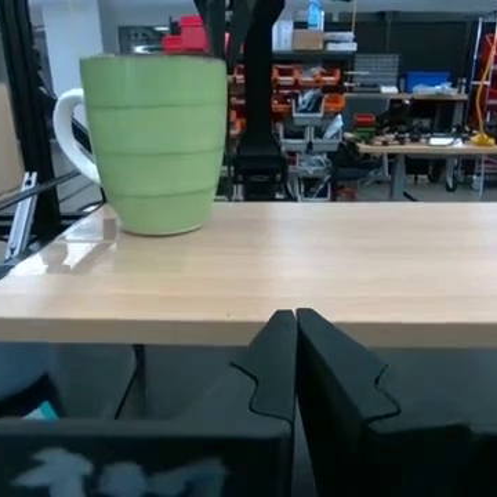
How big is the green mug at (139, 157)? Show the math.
True size ~ 10.8 cm
Edges: (139, 55), (139, 234)
Size in the image = 234 - 55 = 179 px
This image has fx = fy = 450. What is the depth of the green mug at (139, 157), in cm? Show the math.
Distance = focal length * true size / size in the image = 450 * 10.8 / 179 = 27.2 cm
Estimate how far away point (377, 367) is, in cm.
7.3
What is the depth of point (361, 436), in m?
0.061
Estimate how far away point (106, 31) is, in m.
4.075
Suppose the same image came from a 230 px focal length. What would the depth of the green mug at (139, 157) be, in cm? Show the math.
Distance = focal length * true size / size in the image = 230 * 10.8 / 179 = 13.9 cm
